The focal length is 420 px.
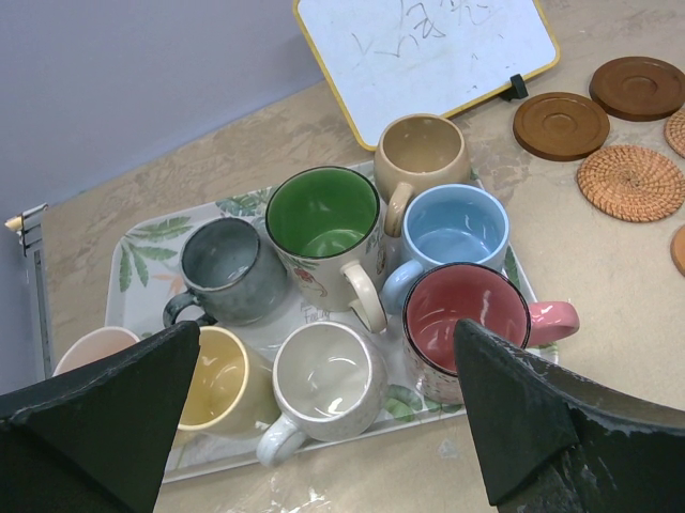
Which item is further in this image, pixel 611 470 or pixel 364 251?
pixel 364 251

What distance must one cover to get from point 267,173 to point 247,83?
15.8 cm

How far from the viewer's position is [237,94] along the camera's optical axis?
0.616m

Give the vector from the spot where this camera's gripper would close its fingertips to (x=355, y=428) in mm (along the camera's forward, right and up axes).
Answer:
(181, 15, -108)

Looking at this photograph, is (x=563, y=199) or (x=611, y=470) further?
(x=563, y=199)

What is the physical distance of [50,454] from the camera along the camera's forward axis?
74 millimetres

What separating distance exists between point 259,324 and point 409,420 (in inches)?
7.08

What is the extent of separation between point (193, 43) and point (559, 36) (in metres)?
0.515

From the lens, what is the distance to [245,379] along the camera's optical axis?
31.5 cm

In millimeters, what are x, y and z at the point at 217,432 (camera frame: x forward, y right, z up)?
(323, -101, -134)

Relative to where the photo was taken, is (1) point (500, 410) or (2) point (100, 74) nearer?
(1) point (500, 410)

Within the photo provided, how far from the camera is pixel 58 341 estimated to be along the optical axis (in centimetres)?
48.3

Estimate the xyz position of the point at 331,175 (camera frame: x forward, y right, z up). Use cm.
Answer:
(39.2, -1.6, 7.9)

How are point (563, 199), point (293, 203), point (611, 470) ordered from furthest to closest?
point (563, 199), point (293, 203), point (611, 470)

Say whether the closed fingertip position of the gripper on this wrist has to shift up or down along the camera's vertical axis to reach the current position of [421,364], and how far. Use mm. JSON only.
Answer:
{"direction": "down", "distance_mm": 50}

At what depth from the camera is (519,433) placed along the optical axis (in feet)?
0.310

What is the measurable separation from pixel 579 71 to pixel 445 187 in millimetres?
341

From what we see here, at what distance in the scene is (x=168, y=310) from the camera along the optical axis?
37.4 cm

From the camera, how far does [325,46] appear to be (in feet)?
1.655

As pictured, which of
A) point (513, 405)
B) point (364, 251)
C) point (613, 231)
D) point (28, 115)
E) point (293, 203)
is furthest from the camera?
point (28, 115)

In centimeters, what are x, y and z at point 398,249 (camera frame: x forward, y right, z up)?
(44.7, 5.4, 1.1)

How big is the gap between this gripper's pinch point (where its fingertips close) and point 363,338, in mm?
185

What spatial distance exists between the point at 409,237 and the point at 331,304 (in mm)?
106

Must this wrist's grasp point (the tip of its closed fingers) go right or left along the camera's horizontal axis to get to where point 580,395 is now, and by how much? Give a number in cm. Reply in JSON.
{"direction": "right", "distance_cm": 5.3}

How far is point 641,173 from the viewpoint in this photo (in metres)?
0.462

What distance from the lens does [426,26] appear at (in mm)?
520

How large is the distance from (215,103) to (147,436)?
59.2 centimetres
